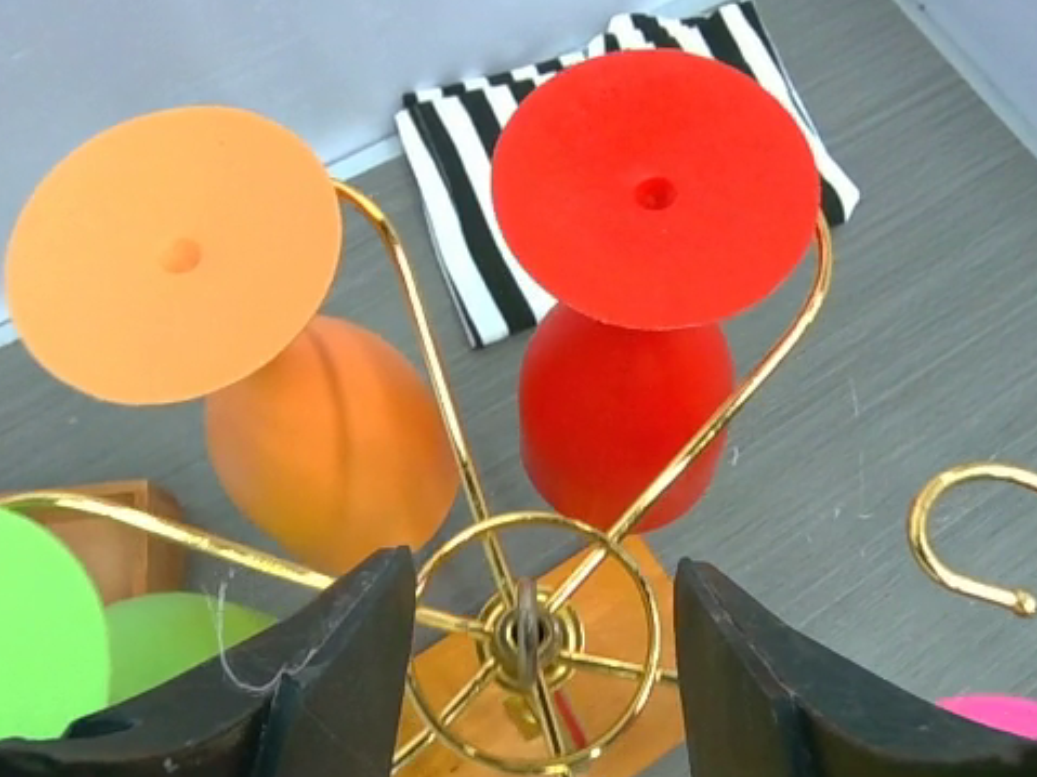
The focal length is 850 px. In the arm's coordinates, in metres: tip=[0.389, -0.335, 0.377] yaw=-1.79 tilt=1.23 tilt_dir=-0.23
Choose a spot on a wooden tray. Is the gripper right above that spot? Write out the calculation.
Wooden tray: at (128, 563)
Going straight down, the gripper lands at: (525, 719)
Error right in the picture ≈ -0.237 m
Error up in the picture ≈ 0.084 m
Picture right, in the arm's axes = (cos(yaw), sin(yaw)) = (cos(-1.79), sin(-1.79)) = (-0.217, -0.976)
Picture up, in the arm's axes = (-sin(yaw), cos(yaw)) = (0.976, -0.217)
Move = error right × picture right + error up × picture up = -0.237 × (-0.217, -0.976) + 0.084 × (0.976, -0.217) = (0.133, 0.213) m
Target = tip + move = (0.389, -0.335) + (0.133, 0.213) = (0.522, -0.122) m
Length of the move = √(0.133² + 0.213²) = 0.251 m
Lined up (within 0.02 m)? 0.251 ≥ 0.02, so no
